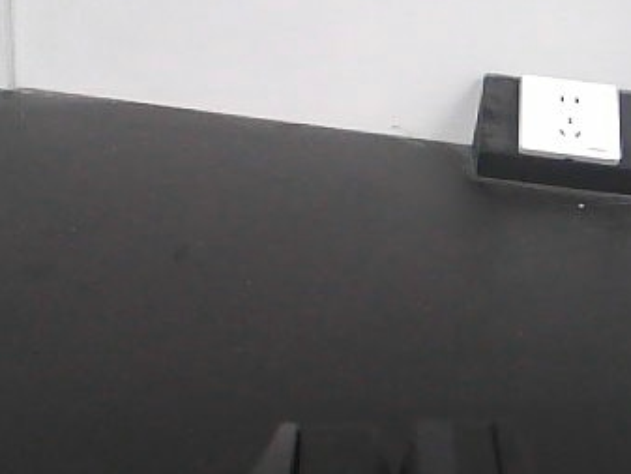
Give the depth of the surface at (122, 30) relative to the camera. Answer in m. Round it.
0.85
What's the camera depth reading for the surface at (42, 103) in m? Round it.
0.84
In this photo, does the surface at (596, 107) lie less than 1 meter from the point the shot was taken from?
yes
